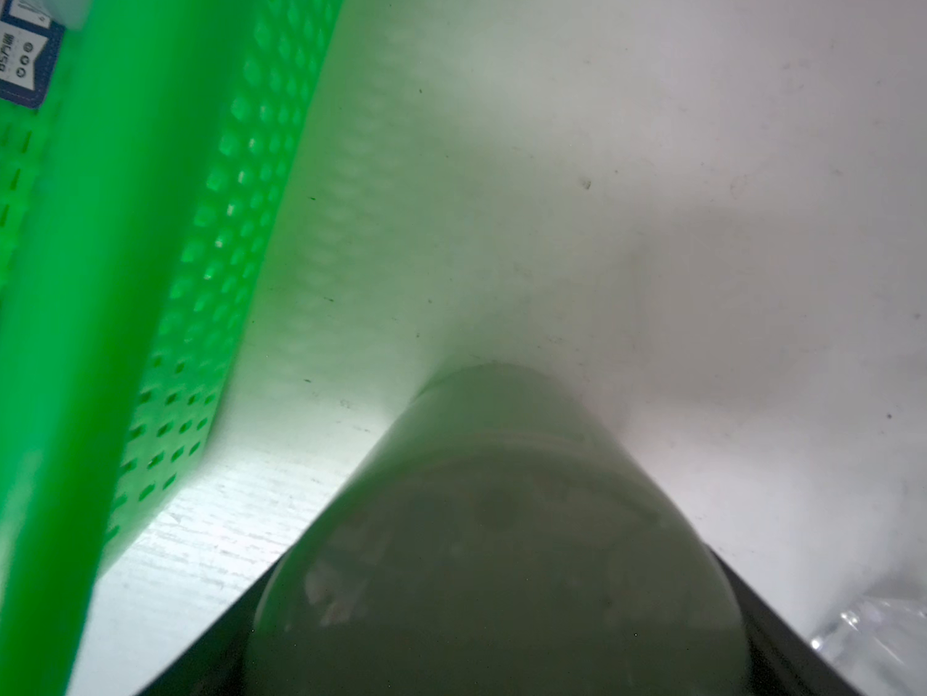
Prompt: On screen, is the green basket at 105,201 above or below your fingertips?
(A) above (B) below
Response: A

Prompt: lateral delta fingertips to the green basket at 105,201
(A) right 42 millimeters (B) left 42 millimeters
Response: B

